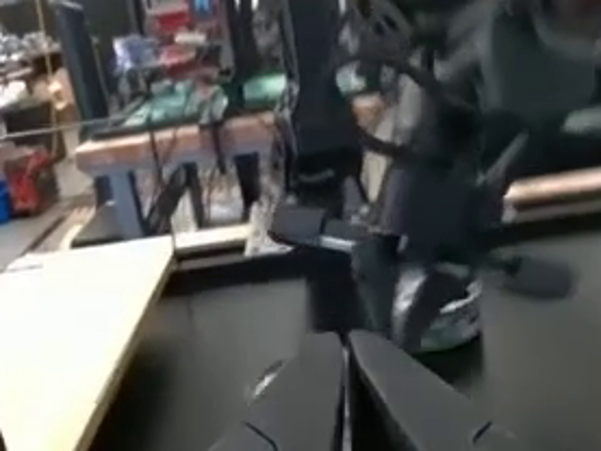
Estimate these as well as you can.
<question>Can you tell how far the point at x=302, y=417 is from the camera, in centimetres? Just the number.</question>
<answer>7.4</answer>
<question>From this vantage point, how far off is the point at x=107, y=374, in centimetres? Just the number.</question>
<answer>47.0</answer>
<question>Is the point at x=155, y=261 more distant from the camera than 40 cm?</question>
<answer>yes</answer>
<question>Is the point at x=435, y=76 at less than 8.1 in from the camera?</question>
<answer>no</answer>
